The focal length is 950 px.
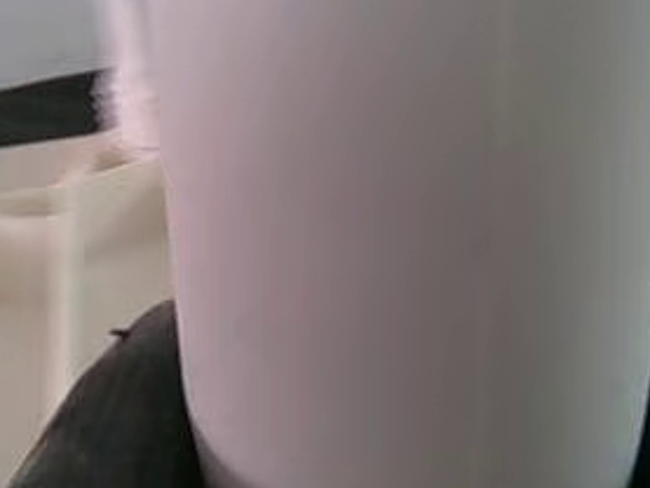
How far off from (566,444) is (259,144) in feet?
0.090

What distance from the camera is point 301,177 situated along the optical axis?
5.7 centimetres

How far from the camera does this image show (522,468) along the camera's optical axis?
61mm

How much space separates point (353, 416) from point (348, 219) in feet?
0.042

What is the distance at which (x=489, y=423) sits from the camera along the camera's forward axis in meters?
0.059

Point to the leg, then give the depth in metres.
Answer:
(418, 167), 0.055 metres

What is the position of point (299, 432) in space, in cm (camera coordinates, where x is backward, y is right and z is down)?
(-6.2, -0.2, 1.2)

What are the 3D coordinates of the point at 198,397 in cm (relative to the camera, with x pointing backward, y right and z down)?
(-6.8, -0.9, 1.1)

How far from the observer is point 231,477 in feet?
0.219

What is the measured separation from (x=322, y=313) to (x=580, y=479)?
0.068 ft

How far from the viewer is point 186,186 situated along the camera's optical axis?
0.062 m

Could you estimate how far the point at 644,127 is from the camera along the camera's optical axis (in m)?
0.058

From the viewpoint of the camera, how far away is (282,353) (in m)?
0.060

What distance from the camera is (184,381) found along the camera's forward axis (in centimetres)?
7.0
